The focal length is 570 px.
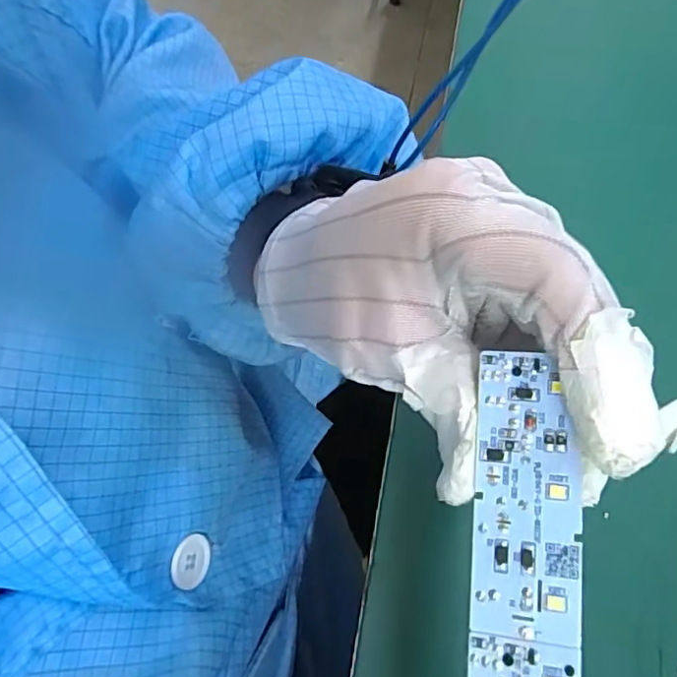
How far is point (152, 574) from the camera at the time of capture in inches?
8.15

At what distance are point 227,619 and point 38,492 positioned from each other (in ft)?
0.42

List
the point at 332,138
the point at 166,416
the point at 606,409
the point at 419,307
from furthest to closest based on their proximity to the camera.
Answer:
the point at 166,416
the point at 332,138
the point at 419,307
the point at 606,409

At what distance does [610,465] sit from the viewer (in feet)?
0.39

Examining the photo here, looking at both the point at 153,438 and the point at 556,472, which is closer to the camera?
the point at 556,472

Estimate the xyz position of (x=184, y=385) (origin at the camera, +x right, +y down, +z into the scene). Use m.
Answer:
(-0.060, 0.018, 0.228)

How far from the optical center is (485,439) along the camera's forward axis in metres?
0.13

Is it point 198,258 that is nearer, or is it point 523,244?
point 523,244

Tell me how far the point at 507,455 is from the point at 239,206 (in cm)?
12.3

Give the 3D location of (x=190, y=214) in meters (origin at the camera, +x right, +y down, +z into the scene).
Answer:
(-0.050, -0.043, 0.195)

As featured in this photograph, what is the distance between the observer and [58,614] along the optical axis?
0.18 m

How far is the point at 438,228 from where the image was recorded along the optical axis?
13.4 centimetres

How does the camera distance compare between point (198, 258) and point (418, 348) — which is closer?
point (418, 348)

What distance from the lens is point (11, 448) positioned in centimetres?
14.8

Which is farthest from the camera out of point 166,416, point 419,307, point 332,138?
point 166,416

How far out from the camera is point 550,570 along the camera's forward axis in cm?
12.6

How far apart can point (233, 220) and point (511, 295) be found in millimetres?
107

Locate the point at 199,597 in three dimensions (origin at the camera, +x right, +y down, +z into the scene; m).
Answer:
(-0.053, 0.100, 0.225)

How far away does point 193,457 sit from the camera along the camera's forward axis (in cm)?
22.7

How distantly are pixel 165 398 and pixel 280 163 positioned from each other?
0.10 metres

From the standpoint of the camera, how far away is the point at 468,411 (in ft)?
0.45

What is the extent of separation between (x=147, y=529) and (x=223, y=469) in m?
0.04
